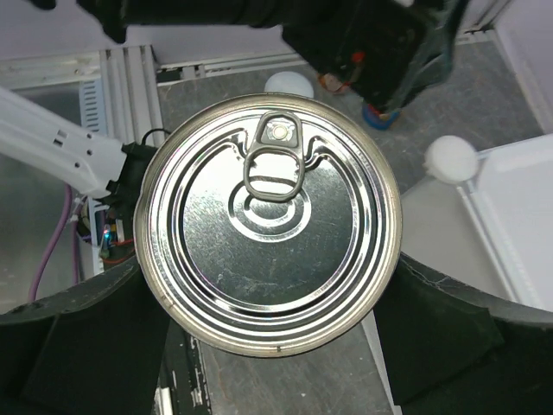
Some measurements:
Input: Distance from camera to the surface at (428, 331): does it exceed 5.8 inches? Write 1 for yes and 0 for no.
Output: 0
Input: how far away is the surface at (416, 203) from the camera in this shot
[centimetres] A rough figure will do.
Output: 29 centimetres
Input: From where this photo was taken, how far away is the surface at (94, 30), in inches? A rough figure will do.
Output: 22 inches
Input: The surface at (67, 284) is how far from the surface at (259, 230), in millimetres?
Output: 480 millimetres
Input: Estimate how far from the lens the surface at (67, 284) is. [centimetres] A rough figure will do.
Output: 47 centimetres
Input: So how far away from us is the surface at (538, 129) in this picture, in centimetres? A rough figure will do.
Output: 65 centimetres
